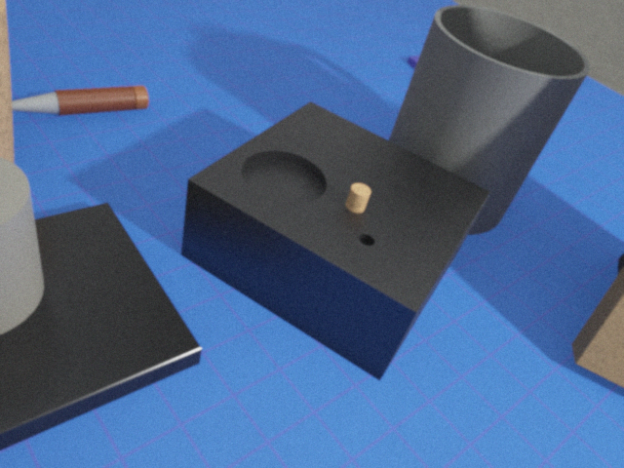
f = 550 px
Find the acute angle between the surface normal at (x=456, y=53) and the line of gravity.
approx. 90°
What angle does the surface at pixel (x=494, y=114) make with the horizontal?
approx. 90°
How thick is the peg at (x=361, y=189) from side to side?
approx. 1 centimeter
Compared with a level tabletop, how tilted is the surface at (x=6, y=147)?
approx. 85°
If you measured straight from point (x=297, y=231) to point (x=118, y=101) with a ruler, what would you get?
approx. 18 centimeters
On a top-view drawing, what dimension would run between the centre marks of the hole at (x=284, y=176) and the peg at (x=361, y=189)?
approx. 4 centimeters
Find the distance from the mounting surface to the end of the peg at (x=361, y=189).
approx. 1 centimeter
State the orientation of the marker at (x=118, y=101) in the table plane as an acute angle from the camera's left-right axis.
approx. 30°
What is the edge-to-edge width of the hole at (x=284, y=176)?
approx. 4 centimeters
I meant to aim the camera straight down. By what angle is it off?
approx. 49°
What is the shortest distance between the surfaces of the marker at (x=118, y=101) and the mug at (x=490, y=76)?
approx. 16 centimeters
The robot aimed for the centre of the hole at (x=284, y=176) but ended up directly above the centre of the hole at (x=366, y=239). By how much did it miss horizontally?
approx. 5 centimeters
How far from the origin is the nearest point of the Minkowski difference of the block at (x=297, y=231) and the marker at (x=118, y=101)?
approx. 10 centimeters
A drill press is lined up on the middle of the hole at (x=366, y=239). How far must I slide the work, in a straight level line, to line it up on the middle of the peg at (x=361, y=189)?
approx. 2 centimeters
